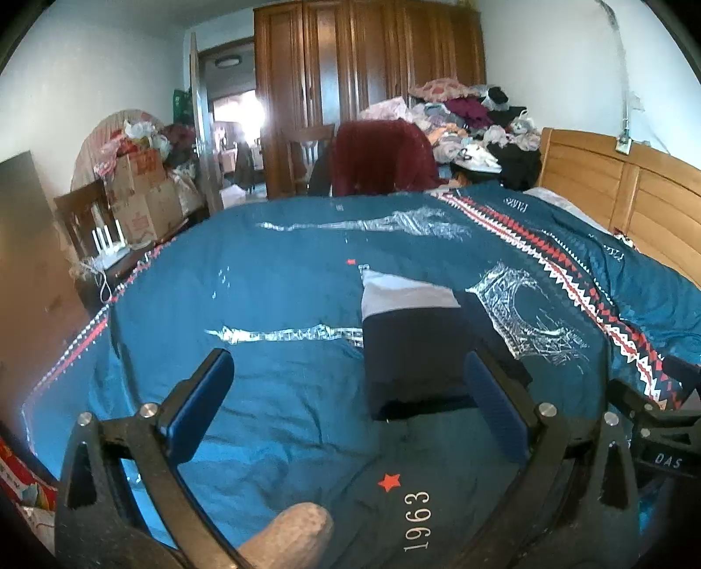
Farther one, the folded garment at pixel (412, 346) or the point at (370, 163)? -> The point at (370, 163)
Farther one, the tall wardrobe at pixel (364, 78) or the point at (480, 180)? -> The tall wardrobe at pixel (364, 78)
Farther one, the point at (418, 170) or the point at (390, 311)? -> The point at (418, 170)
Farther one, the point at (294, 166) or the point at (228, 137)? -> The point at (228, 137)
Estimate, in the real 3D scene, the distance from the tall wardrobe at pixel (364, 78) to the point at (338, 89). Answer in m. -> 0.23 m
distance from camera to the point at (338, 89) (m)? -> 1.76 m
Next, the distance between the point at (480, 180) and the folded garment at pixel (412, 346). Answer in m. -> 1.39 m
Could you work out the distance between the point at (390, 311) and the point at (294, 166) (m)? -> 1.85 m
